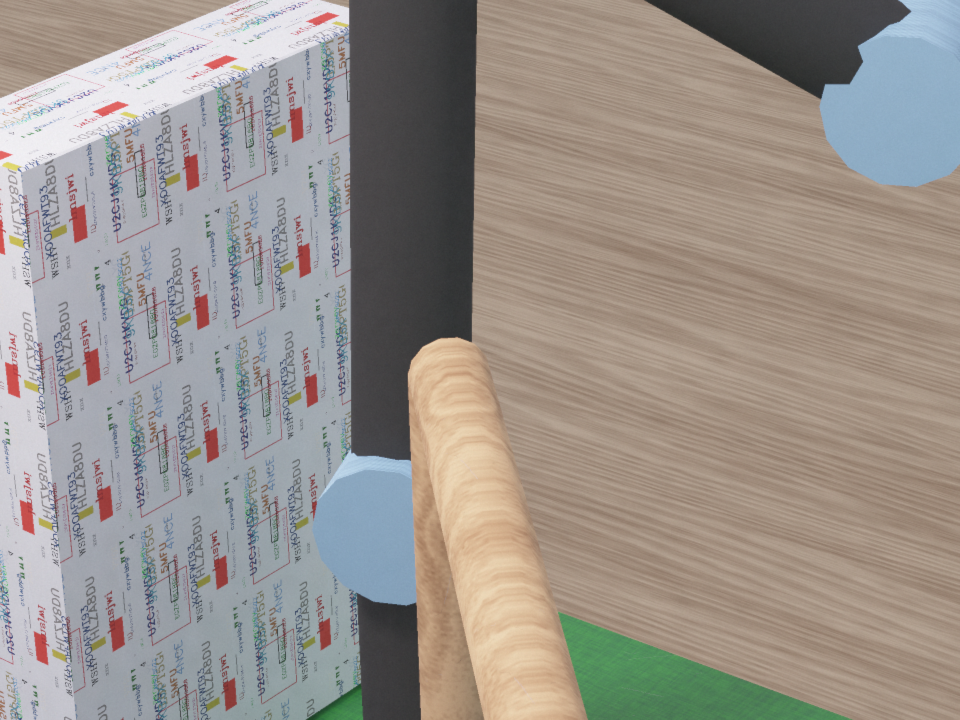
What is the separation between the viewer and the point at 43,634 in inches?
45.54

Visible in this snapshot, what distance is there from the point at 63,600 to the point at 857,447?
5.711 ft

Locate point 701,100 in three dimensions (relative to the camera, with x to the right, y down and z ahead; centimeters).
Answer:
(26.5, -31.1, 358.4)

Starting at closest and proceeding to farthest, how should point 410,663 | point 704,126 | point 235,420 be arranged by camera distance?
point 410,663
point 235,420
point 704,126

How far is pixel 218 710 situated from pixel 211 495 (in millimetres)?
100

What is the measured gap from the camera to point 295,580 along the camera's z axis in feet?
4.098

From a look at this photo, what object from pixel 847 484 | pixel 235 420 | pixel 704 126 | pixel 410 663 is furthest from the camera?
pixel 704 126

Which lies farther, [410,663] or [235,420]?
[235,420]

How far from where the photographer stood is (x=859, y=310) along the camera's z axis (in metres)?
3.063

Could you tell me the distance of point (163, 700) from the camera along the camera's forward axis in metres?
1.203

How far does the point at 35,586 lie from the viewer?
1.148 metres

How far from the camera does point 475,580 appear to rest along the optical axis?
0.828 metres

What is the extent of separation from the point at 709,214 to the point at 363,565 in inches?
87.92

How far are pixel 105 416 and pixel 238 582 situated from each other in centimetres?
12.2

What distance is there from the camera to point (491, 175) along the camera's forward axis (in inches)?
133.74

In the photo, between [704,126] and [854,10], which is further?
[704,126]

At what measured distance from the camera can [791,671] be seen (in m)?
2.463

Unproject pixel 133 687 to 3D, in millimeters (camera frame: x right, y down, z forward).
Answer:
(-137, 130, 1186)

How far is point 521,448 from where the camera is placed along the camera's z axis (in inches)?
110.90

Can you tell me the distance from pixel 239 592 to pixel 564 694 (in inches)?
18.28

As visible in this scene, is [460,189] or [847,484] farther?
[847,484]

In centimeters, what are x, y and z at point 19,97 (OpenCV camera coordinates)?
(-17.3, -9.8, 112.2)

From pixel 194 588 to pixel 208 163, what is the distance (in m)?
0.178
